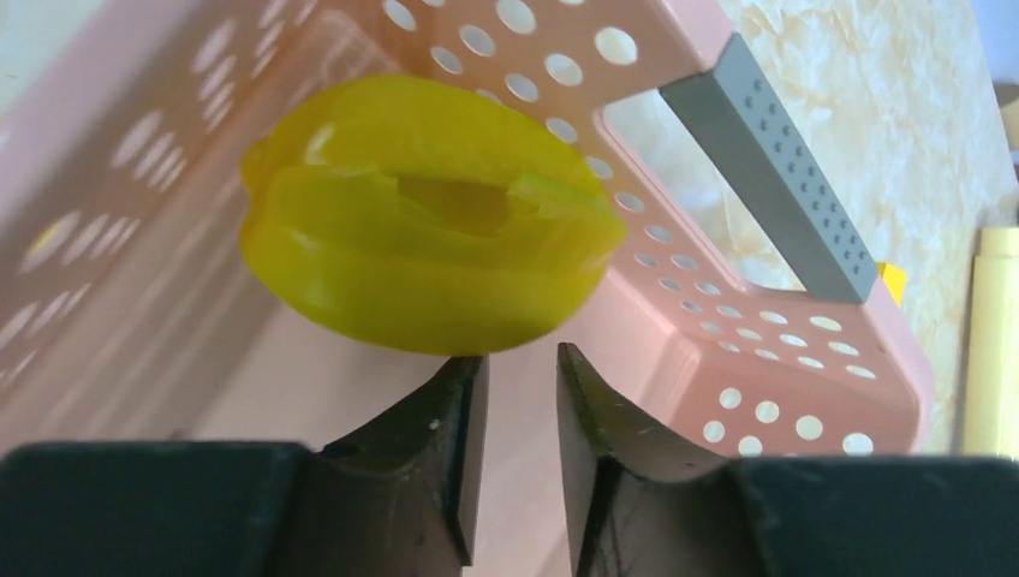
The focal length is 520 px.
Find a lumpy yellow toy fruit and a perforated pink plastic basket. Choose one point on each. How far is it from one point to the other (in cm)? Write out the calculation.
Lumpy yellow toy fruit: at (433, 233), depth ≈ 10.7 cm
Perforated pink plastic basket: at (158, 351), depth ≈ 12.4 cm
Gap in the image plane ≈ 7.4 cm
Depth gap = 12.4 - 10.7 = 1.7 cm
Straight-line distance = sqrt(gap in the image plane^2 + depth gap^2) = sqrt(7.4^2 + 1.7^2) = 7.6 cm
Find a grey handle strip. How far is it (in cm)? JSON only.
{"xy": [723, 101], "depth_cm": 9.5}
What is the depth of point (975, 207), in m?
0.368
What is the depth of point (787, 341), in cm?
16.9
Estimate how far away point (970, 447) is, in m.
0.390
